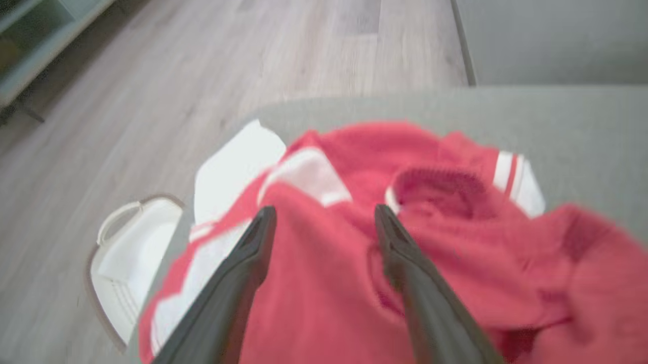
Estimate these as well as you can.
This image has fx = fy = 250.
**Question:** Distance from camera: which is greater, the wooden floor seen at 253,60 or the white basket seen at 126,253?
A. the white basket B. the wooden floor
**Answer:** B

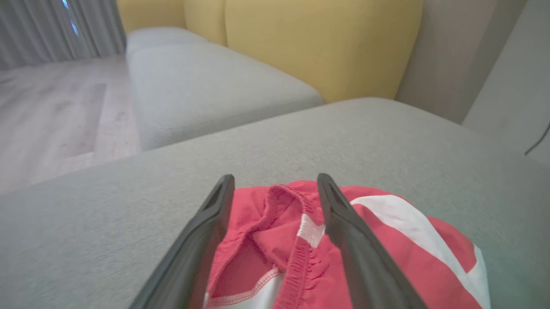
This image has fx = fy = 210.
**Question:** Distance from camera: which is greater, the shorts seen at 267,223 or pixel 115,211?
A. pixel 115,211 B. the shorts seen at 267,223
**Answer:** A

